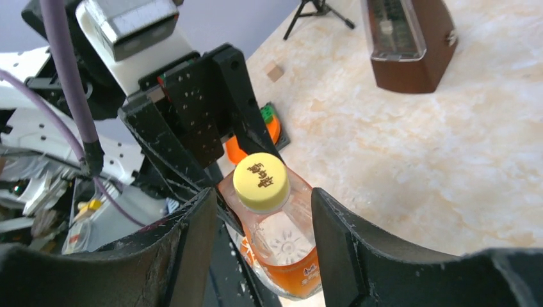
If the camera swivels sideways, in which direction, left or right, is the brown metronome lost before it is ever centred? Left
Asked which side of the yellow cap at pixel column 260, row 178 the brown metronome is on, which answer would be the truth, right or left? Right
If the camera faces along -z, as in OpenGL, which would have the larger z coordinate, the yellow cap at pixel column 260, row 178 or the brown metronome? The yellow cap
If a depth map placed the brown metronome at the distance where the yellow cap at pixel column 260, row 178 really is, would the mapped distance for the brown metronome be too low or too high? Too low
